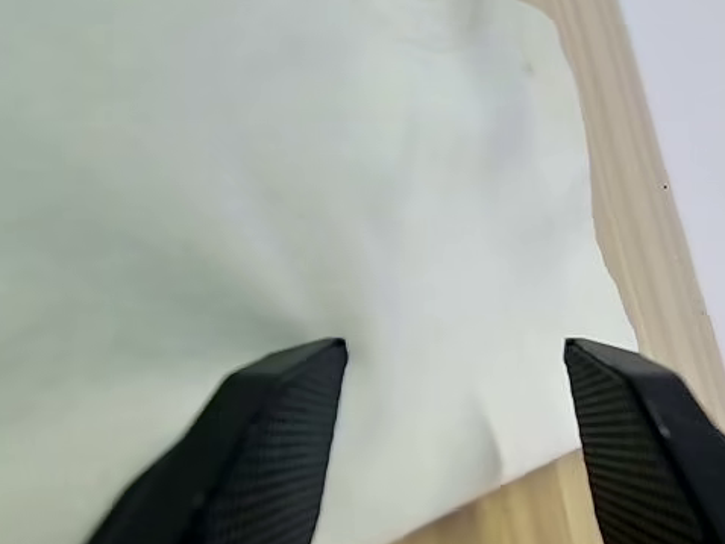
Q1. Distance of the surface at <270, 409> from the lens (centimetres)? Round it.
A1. Roughly 7 centimetres from the viewpoint.

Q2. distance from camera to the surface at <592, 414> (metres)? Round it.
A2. About 0.08 metres.

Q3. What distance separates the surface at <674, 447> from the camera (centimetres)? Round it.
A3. 5 centimetres, roughly.

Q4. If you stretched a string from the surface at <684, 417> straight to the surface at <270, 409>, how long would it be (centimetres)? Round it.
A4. 6 centimetres

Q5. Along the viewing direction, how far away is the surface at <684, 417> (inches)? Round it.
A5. Estimated at 2 inches.

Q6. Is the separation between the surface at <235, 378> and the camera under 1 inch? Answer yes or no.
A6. No.

